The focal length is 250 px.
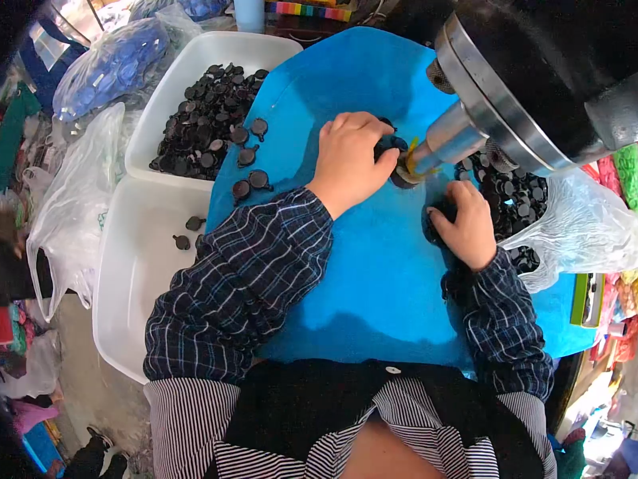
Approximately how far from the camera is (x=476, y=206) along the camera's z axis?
0.263m

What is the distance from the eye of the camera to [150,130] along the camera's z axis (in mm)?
336

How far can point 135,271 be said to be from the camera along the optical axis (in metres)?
0.372

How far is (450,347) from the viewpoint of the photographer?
29.2 centimetres

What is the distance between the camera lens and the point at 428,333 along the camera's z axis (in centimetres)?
29.7

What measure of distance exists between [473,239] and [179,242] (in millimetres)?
448

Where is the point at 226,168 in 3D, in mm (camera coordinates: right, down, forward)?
(-130, -98, 313)

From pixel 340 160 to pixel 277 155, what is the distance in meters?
0.110

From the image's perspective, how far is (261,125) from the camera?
0.317 m

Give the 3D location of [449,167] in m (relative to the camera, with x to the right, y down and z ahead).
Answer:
(0.213, -0.121, 0.351)

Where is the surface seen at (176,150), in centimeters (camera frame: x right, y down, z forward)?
(-25.5, -15.5, 36.0)

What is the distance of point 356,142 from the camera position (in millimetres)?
245

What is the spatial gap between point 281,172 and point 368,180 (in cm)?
12.3

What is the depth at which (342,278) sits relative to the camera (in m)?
0.299

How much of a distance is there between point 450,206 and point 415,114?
0.504 feet

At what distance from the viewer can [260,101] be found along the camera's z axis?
32.6cm
